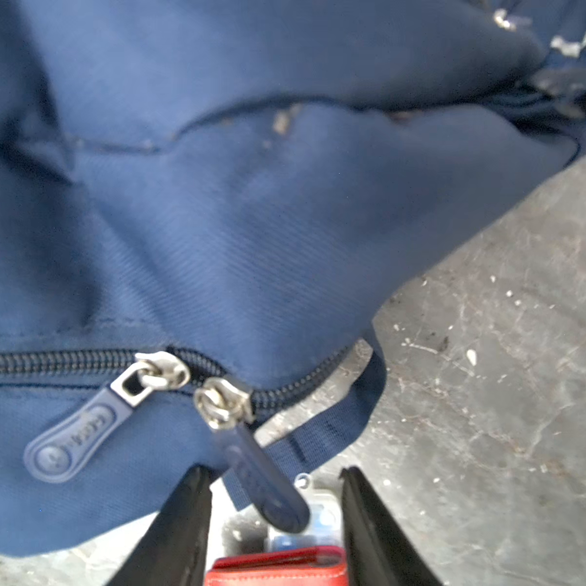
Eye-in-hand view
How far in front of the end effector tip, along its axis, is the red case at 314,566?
30 millimetres
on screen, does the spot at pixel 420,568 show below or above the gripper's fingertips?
Below
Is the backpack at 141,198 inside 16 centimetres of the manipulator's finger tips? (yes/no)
Yes
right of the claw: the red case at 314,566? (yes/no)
Yes
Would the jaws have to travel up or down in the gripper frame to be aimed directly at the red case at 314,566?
Down
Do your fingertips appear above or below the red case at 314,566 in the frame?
Above
